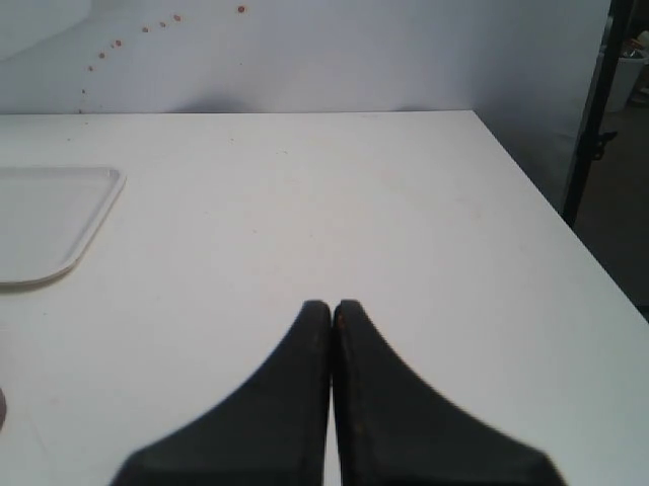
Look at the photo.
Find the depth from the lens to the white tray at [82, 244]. It's roughly 42.7 centimetres from the lens.
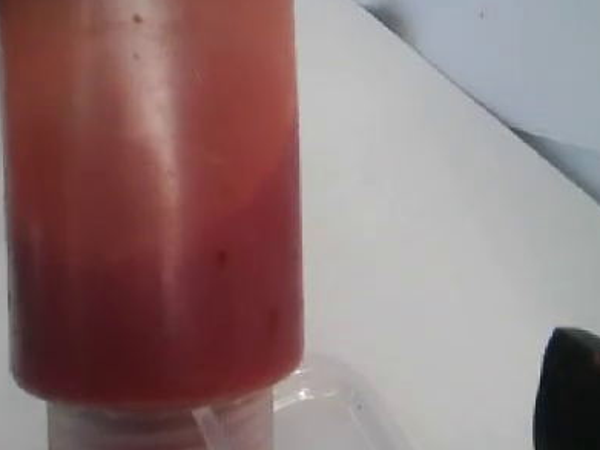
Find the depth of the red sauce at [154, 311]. It's roughly 10.8 centimetres from the lens.
